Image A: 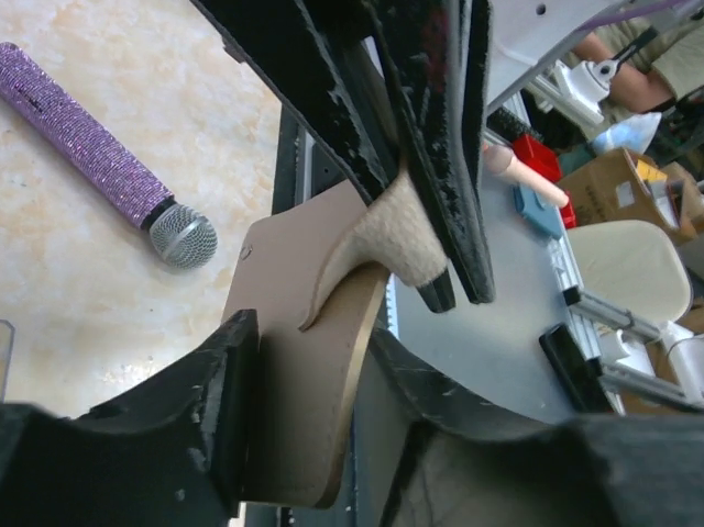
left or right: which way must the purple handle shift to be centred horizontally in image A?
right
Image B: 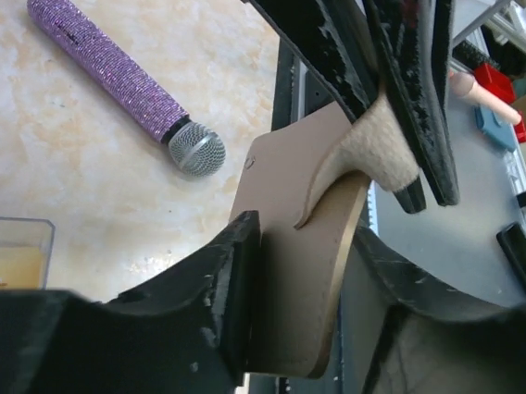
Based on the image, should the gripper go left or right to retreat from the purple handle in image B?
right
